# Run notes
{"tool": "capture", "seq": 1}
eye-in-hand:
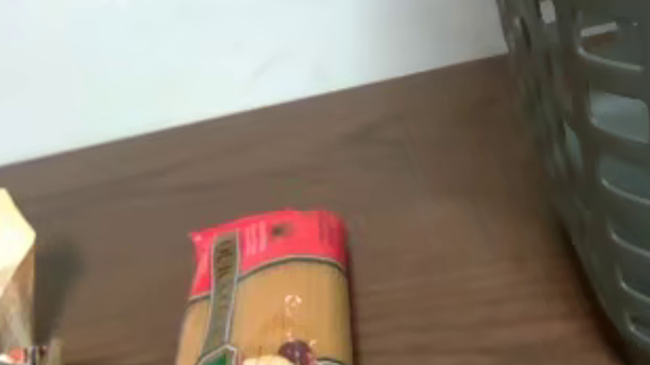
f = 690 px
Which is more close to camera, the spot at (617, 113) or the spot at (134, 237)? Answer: The spot at (617, 113).
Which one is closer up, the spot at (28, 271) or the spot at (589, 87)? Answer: The spot at (589, 87).
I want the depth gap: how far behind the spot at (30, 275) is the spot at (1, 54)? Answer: 9.5 in.
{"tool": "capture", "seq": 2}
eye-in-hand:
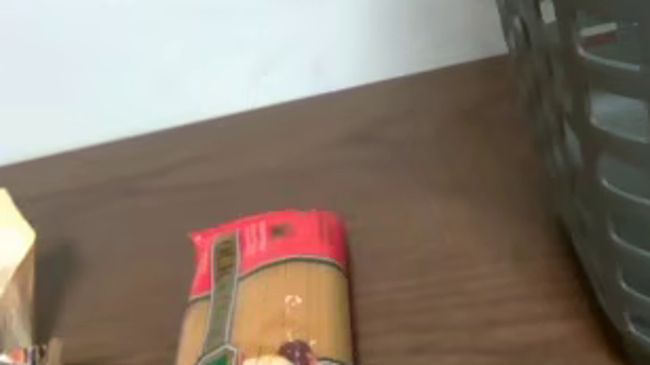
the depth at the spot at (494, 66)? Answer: 23.4 in.
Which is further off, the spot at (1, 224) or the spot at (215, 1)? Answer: The spot at (215, 1).
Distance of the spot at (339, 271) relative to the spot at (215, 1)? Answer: 12.9 in.
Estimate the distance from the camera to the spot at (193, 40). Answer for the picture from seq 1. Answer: 24.5 in.
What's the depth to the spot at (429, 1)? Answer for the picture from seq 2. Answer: 23.3 in.
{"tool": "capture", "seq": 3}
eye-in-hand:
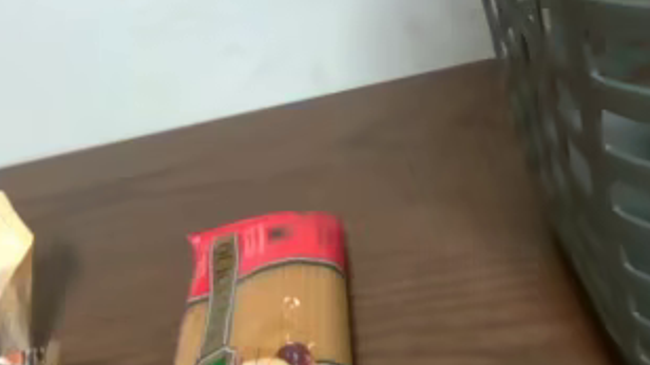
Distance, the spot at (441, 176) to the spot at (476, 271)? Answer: 4.1 in.
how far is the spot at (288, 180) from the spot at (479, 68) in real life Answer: 8.0 in.
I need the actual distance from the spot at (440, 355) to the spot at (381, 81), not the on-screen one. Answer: 13.7 in.
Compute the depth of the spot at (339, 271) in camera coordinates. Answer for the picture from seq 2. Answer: 14.1 in.
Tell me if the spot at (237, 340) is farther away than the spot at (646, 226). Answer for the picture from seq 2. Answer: Yep.
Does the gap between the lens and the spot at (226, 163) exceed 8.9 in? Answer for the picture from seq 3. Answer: Yep.
